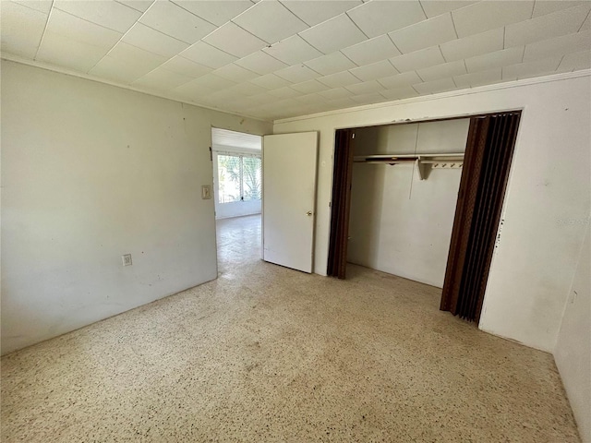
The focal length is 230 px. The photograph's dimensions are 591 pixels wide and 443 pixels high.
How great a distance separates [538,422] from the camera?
4.59 ft

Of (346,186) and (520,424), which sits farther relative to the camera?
(346,186)

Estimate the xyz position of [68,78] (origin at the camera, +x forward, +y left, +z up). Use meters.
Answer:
(1.87, 1.80, 1.13)

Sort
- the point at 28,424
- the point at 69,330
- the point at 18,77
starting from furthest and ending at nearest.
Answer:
1. the point at 69,330
2. the point at 18,77
3. the point at 28,424

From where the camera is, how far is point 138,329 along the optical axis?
2131 mm

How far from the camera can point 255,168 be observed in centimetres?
837

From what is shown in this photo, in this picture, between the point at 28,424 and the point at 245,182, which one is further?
the point at 245,182

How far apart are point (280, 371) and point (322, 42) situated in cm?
218

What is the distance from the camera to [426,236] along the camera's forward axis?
3.13 m

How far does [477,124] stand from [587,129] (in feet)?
2.19

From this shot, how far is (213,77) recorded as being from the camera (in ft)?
6.25

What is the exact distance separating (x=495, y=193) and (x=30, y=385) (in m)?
3.86

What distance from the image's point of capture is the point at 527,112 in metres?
1.86

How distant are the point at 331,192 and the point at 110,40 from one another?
7.98 feet

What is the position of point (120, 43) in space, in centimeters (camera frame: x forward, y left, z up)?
(144, 108, 109)

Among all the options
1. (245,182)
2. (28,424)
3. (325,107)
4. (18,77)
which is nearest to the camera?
(28,424)

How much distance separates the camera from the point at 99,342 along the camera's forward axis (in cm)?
196

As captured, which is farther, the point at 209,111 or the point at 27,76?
the point at 209,111

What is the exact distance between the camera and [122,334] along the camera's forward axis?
206 cm

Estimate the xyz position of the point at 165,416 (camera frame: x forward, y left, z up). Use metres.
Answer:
(1.38, 0.76, -1.14)

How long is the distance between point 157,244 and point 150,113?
1.35 metres

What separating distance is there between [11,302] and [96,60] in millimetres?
1914

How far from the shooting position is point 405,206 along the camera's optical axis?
325cm
